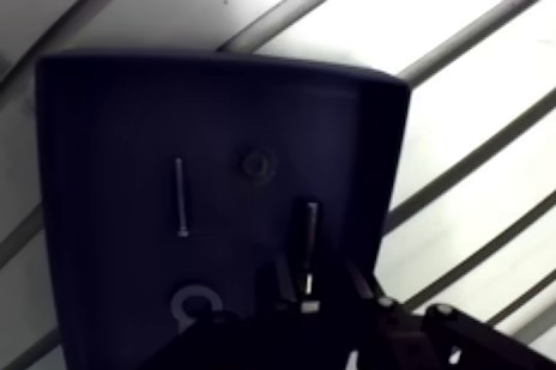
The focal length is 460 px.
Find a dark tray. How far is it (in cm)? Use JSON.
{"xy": [225, 111], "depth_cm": 16.6}
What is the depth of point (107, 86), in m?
0.160
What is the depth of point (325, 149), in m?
0.173
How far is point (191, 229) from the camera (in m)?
0.188
